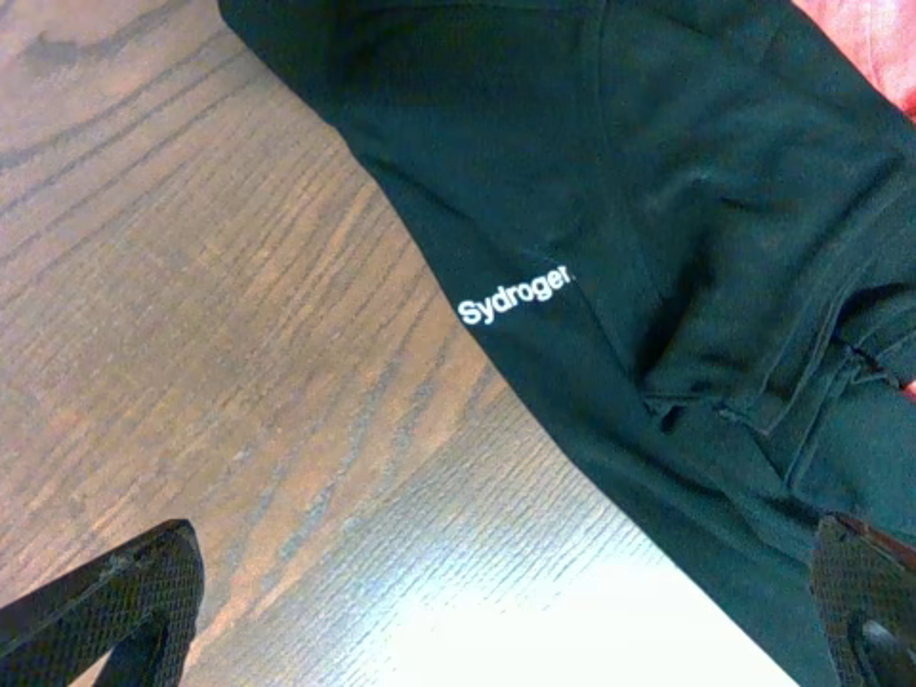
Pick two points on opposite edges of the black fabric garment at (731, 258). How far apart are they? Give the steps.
Real span ~ 22.2 cm
Opposite edges: (555, 438), (886, 102)
Span in the image = sqrt((886 - 555)**2 + (438 - 102)**2) = 472 px
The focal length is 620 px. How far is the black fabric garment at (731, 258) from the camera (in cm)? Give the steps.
Depth = focal length * real span / span in the image = 620 * 22.2 / 472 = 29.2 cm
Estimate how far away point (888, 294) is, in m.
0.297
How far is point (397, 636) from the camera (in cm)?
30.9
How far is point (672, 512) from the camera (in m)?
0.304
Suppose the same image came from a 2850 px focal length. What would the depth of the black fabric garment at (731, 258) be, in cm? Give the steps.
Depth = focal length * real span / span in the image = 2850 * 22.2 / 472 = 134.0 cm
